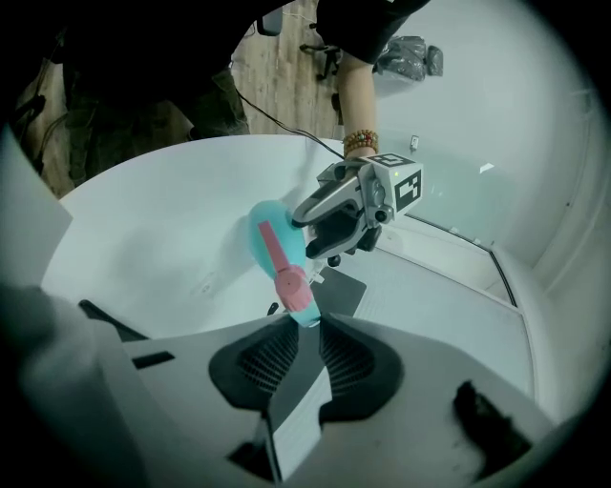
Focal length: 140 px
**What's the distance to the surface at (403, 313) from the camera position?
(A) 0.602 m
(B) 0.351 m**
A

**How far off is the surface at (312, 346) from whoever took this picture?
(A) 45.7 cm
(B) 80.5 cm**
A

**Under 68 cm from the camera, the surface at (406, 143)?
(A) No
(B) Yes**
A

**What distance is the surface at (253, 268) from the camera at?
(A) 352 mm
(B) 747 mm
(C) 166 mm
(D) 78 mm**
A

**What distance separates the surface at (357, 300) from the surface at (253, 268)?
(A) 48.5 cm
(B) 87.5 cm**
A

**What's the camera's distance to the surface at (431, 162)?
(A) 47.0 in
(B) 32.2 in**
A

